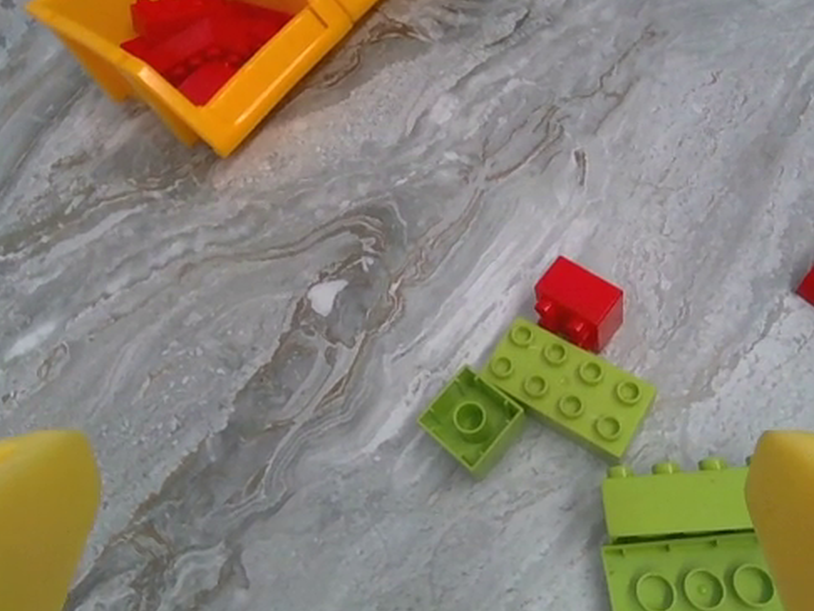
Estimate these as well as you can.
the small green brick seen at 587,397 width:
3.2 centimeters
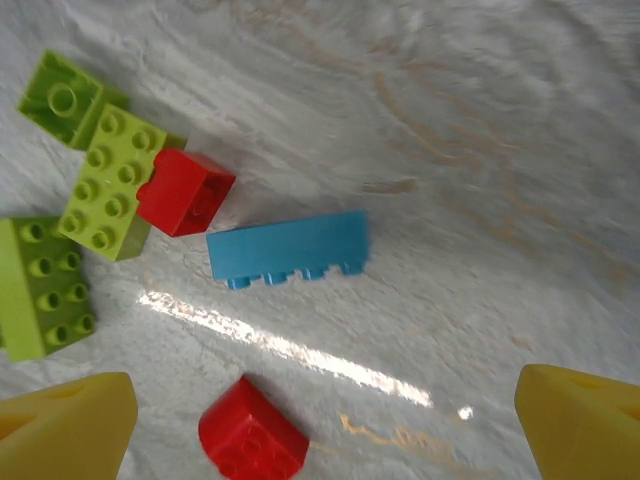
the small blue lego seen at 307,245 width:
2.1 centimeters
